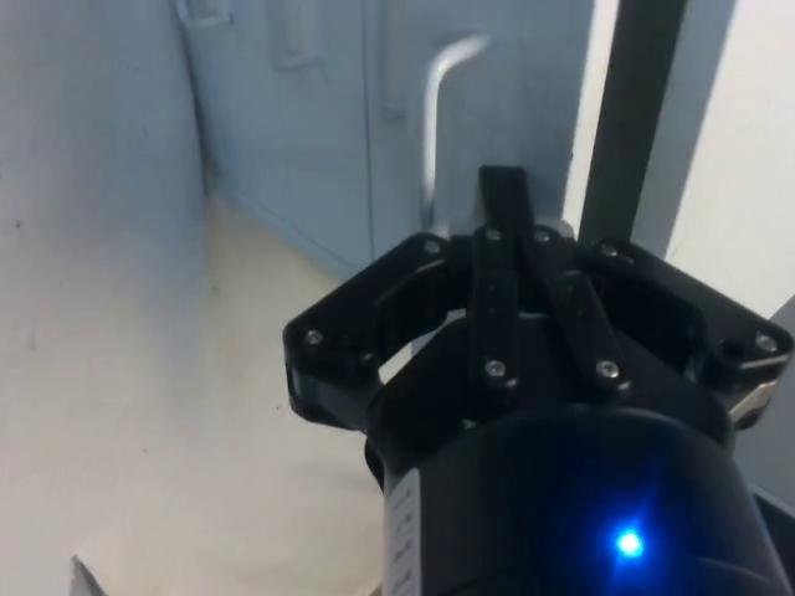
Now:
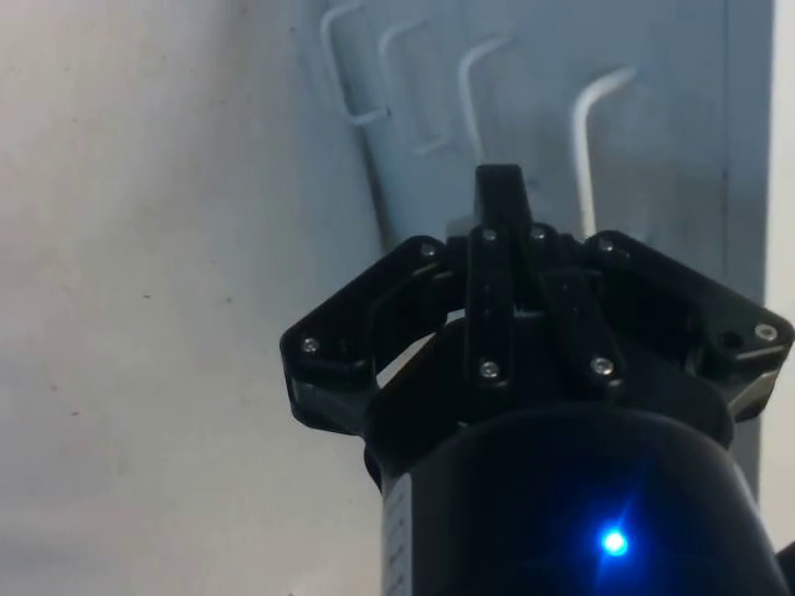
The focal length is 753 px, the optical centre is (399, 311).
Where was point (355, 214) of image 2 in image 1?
[175, 132]
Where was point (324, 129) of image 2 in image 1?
[146, 30]
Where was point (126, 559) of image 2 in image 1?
out of view
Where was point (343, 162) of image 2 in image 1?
[165, 71]
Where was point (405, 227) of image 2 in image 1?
[230, 152]
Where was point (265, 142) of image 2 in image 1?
[76, 36]
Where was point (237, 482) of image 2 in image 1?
[22, 436]
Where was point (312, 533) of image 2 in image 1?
[105, 487]
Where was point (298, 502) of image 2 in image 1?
[92, 454]
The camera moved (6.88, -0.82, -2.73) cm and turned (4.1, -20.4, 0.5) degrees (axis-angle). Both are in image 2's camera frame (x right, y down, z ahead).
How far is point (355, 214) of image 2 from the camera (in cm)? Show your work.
In image 1: (175, 132)
Lens distortion: small
Corrected for the turn = (175, 132) rotated by (-4.1, 20.4, -0.5) degrees = (449, 195)
Parallax in x = 449 - 355 = 94 px
Pixels from centre = 449 - 399 = 50 px
Depth = (focal length · move right - pixels from centre · move ahead) / parallax = (753 · 6.88 - 50 · (-2.73)) / 94 = (5180.64 - (-136.5)) / 94 = 5317.14 / 94 = 56.6 cm
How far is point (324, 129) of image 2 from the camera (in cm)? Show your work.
In image 1: (146, 30)
Lens distortion: small
Corrected for the turn = (146, 30) rotated by (-4.1, 20.4, -0.5) degrees = (424, 104)
Parallax in x = 424 - 324 = 100 px
Pixels from centre = 424 - 399 = 25 px
Depth = (focal length · move right - pixels from centre · move ahead) / parallax = (753 · 6.88 - 25 · (-2.73)) / 100 = (5180.64 - (-68.25)) / 100 = 5248.89 / 100 = 52.5 cm
